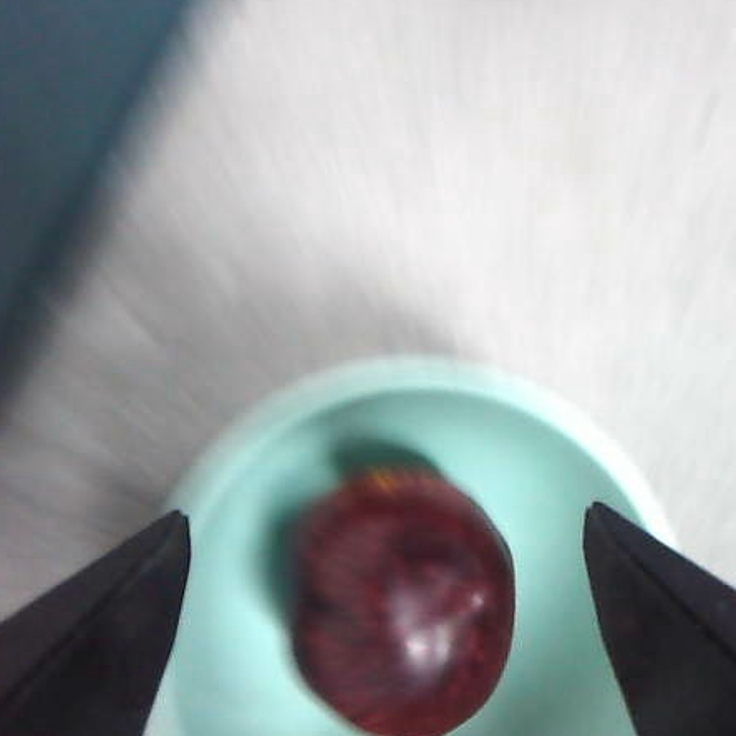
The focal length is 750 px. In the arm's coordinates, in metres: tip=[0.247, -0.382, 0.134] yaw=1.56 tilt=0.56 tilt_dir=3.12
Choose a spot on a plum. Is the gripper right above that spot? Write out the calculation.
Plum: pixel (403, 600)
Going straight down, the gripper lands at: (393, 520)
Offset right in the image ≈ 0.002 m
Offset up in the image ≈ -0.016 m
Image right, in the arm's axes = (cos(yaw), sin(yaw)) = (cos(1.56), sin(1.56)) = (0.011, 1.000)
Image up, in the arm's axes = (-sin(yaw), cos(yaw)) = (-1.000, 0.011)
Move = offset right × image right + offset up × image up = 0.002 × (0.011, 1.000) + (-0.016) × (-1.000, 0.011) = (0.016, 0.002) m
Target = tip + move = (0.247, -0.382) + (0.016, 0.002) = (0.263, -0.380) m
Distance to move = √(0.016² + 0.002²) = 0.016 m
Lined up (within 0.02 m)? 0.016 < 0.02, so yes
